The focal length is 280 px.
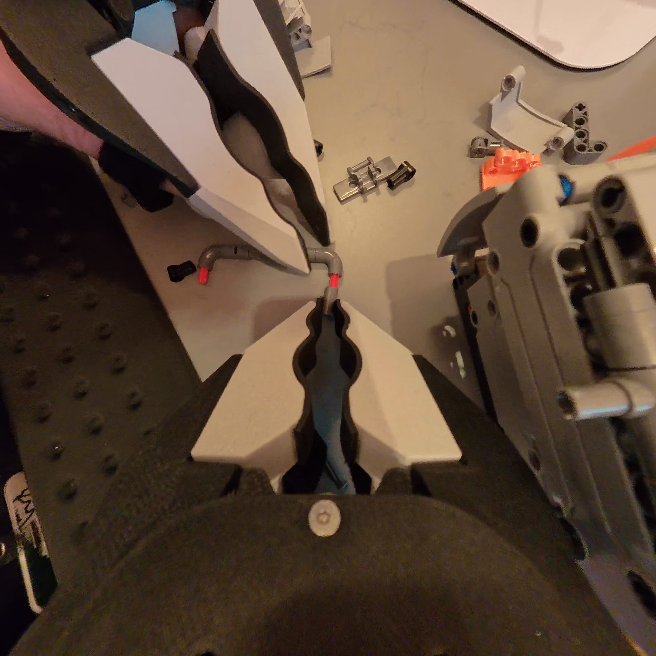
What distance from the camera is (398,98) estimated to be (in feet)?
0.571

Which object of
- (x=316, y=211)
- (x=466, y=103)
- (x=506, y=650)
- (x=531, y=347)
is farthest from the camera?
(x=466, y=103)

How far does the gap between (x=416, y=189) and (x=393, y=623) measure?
0.588 ft

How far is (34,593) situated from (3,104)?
0.201 metres

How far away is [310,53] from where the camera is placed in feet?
0.612

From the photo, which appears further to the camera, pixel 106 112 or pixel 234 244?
pixel 234 244

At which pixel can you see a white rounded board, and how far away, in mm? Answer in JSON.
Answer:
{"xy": [568, 32], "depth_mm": 161}

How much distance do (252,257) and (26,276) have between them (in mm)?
135

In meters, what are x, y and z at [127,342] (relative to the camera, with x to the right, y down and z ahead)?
(-0.110, 0.008, 0.151)

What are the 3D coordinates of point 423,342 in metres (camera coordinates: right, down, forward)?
(0.051, 0.008, 0.146)

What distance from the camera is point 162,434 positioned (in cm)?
6.8

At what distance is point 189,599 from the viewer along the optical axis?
0.133 feet

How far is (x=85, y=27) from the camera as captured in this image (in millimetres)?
77

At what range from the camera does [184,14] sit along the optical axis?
4.16 inches

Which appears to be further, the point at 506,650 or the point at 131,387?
the point at 131,387

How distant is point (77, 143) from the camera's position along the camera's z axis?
0.346ft

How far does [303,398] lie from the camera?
7.8 centimetres

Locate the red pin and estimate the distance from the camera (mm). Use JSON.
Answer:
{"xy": [332, 282], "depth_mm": 152}

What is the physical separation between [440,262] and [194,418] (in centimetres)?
14.0
